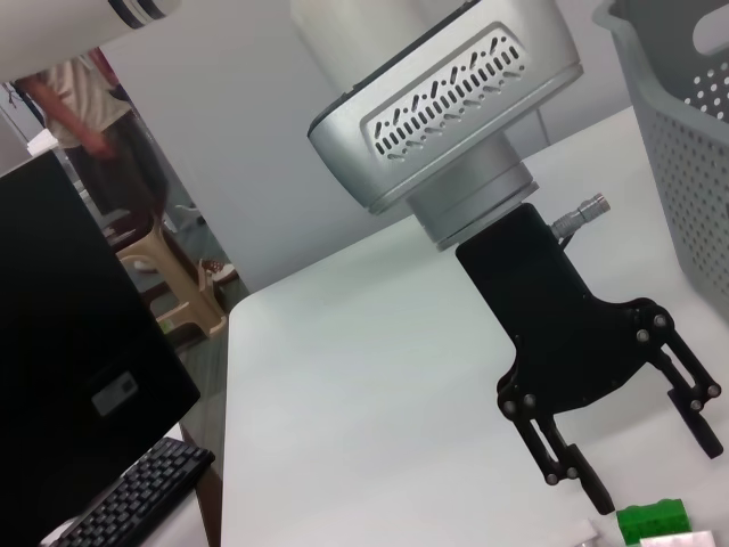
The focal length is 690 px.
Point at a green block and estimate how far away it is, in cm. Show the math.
Location: (662, 519)
Opposite edges: (619, 528), (686, 513)
Span in pixels = √((686 - 619)² + (528 - 513)²) = 69 px
Physical span ≈ 3.1 cm
Depth = focal length × physical span / span in pixels = 690 × 3.1 / 69 = 31.0 cm
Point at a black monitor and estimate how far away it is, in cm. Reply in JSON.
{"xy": [95, 384], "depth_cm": 75.5}
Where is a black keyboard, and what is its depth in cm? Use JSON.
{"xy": [163, 478], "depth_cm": 87.5}
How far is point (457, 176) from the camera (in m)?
0.306
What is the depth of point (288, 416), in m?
0.550
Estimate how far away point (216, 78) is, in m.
0.705
